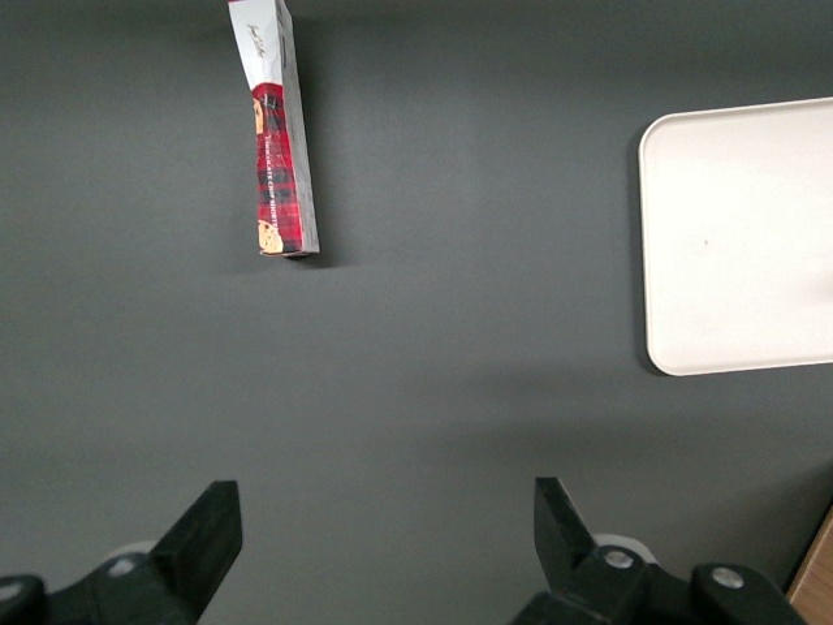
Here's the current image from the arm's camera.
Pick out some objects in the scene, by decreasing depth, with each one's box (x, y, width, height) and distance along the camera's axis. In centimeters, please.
- white tray: [640, 98, 193, 277], 51.0 cm
- red plaid cookie box: [229, 0, 90, 257], 42.8 cm

